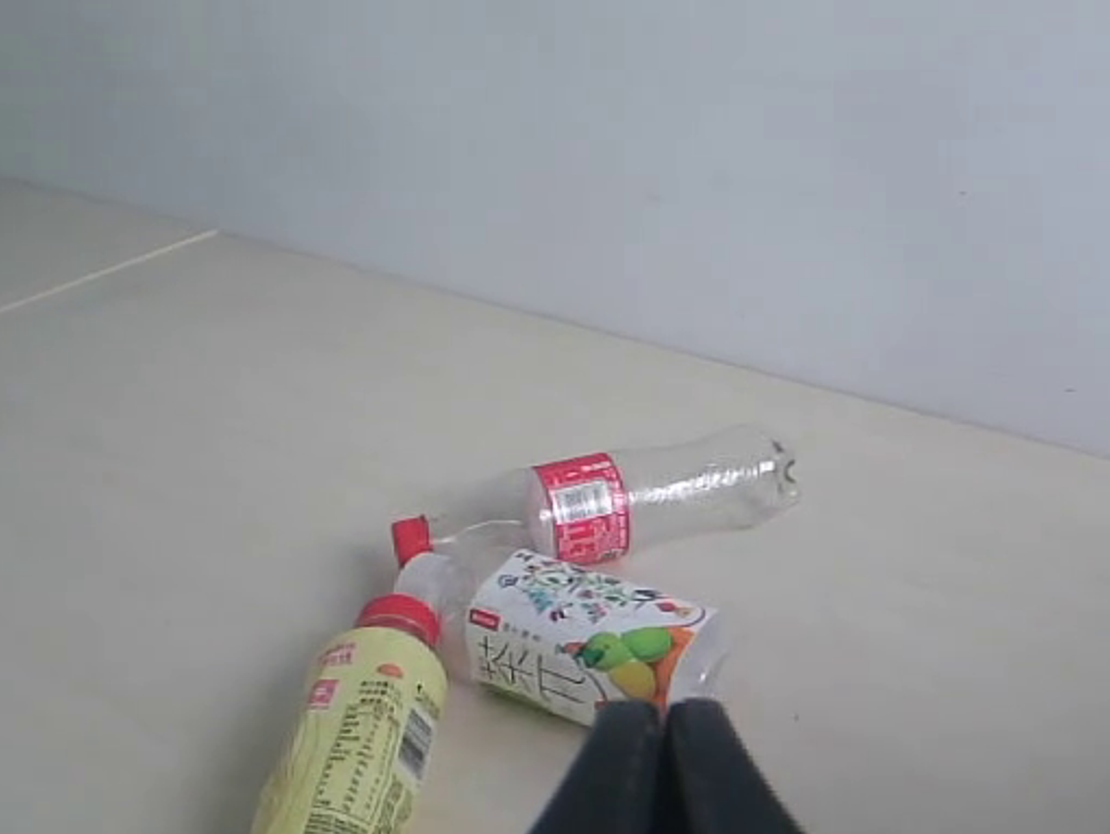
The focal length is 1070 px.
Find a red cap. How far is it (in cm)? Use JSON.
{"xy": [401, 610], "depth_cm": 52.0}
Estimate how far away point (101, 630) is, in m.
0.581
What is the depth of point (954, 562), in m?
0.643
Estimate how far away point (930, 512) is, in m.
0.688
